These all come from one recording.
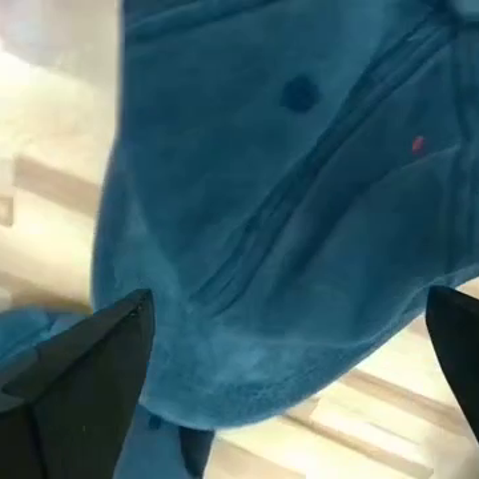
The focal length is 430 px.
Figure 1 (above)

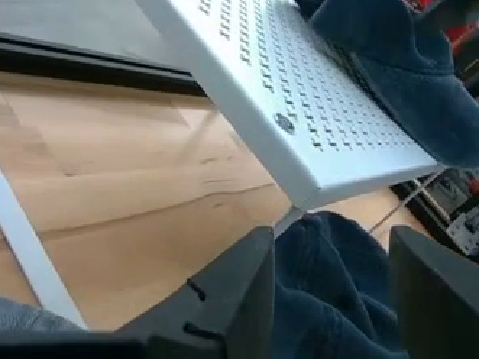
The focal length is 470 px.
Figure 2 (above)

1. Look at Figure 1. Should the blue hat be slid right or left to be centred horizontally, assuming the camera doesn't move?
left
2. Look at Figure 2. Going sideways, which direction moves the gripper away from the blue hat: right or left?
left
